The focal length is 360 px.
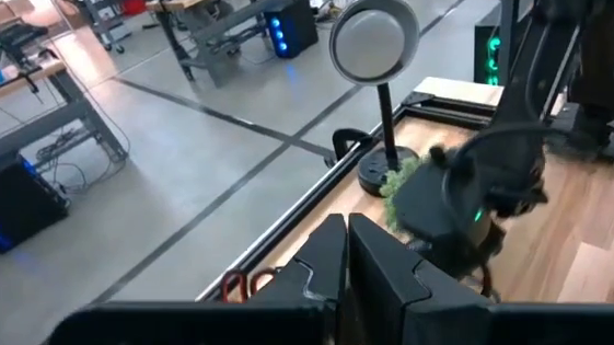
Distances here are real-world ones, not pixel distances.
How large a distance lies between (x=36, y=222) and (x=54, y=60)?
1114mm

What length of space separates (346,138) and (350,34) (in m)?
0.34

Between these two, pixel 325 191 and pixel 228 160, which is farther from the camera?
pixel 228 160

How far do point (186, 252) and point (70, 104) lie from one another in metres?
1.59

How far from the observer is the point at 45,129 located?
8.330 ft

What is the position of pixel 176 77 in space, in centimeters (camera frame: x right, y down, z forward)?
(-147.7, -108.3, 406.5)

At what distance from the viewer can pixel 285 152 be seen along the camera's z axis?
241.7 cm

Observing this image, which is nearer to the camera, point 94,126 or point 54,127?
point 54,127

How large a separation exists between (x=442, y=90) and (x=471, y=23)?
9.462ft

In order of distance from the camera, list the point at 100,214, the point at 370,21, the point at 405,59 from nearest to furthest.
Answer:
the point at 370,21, the point at 405,59, the point at 100,214

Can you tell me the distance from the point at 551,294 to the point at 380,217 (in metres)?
0.28

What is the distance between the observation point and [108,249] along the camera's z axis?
212.7 cm

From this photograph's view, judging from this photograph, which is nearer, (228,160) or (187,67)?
(228,160)

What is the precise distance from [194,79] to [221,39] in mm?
578

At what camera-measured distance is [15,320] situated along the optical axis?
186.9 centimetres

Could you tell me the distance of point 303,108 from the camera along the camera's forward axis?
280.1 cm

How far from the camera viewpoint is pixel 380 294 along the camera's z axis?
7.0cm

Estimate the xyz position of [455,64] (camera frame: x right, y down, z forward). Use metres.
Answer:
(1.175, -0.855, 2.737)

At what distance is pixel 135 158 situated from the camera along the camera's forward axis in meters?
2.91

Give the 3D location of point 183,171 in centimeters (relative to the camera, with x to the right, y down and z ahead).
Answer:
(-88.4, -0.8, 257.0)

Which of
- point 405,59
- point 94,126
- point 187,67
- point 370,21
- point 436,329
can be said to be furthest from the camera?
point 187,67

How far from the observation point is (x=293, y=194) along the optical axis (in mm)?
2062

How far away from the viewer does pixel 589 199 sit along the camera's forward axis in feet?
1.76
